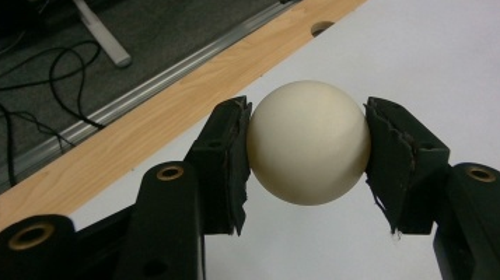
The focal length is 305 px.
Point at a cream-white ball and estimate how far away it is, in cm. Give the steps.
Pixel: (309, 142)
Edge pixels: (248, 143), (370, 143)
Size in pixels = 370 − 248 = 122 px
Actual size ≈ 3.7 cm
Distance = focal length × actual size ÷ size in pixels = 305 × 3.7 ÷ 122 = 9.2 cm
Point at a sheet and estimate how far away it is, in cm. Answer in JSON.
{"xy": [472, 70], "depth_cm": 41.0}
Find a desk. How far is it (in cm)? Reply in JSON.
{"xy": [185, 98], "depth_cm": 43.2}
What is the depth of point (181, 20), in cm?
149.1
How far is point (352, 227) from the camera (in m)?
0.300
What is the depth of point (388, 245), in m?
0.289
